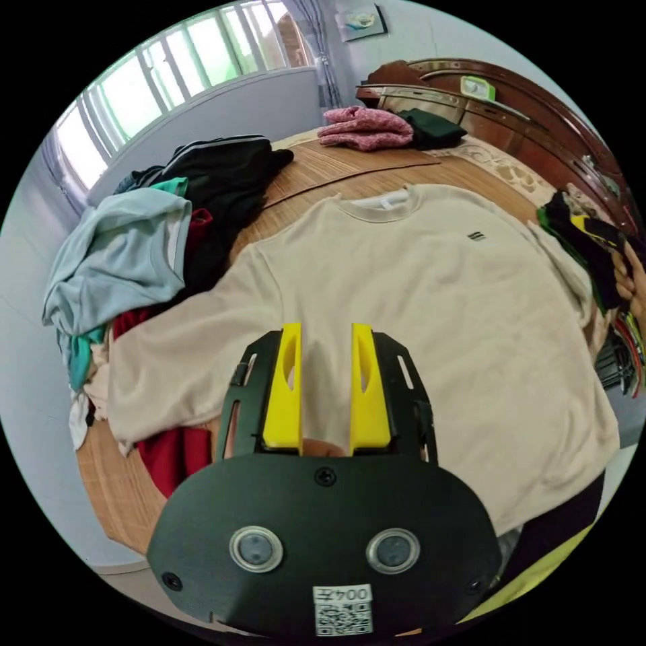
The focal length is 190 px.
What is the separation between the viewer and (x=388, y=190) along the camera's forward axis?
458 millimetres

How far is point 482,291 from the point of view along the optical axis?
28.4cm

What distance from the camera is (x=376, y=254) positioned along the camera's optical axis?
1.180ft

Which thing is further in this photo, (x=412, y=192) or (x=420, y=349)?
(x=412, y=192)

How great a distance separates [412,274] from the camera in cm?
32.6

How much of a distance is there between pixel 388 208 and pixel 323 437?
0.514 m

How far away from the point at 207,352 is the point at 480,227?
0.679m

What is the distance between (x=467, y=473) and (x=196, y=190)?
2.727ft

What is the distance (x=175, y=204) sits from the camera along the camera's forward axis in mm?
281

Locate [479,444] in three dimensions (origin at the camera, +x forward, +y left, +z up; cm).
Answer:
(19.1, -22.7, -17.0)

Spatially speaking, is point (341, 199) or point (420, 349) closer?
point (420, 349)

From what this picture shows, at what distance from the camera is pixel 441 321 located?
0.920ft

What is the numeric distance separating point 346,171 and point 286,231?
37.0 cm

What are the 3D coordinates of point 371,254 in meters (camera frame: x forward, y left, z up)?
(0.362, -0.093, 0.152)

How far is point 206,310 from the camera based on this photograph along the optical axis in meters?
0.346

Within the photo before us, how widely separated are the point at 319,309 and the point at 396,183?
1.664ft

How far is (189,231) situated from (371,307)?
1.416ft

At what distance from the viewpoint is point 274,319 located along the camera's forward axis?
0.340 metres

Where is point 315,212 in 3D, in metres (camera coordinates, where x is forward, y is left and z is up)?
(0.449, 0.025, 0.307)

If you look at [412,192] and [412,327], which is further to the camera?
[412,192]

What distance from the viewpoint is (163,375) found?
0.926 feet

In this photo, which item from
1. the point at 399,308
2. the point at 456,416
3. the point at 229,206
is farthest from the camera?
the point at 229,206

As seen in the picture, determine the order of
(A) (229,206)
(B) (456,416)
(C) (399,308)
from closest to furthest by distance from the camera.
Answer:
(B) (456,416), (C) (399,308), (A) (229,206)
